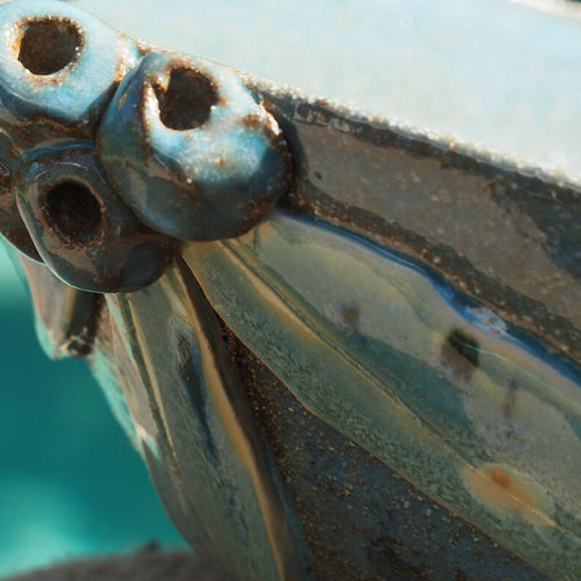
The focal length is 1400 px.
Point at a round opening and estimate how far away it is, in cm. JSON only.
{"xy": [48, 45], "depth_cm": 11.2}
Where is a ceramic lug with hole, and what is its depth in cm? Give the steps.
Location: (193, 149)
Edges: (124, 80), (261, 217)
Span in the image = √((261 - 124)² + (217 - 80)²) = 194 px
Real span ≈ 1.4 cm
Depth = focal length · real span / span in the image = 1400 · 1.4 / 194 = 10.1 cm
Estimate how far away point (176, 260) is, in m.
0.115
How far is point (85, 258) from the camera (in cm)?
10.9
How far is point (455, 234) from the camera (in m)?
0.100
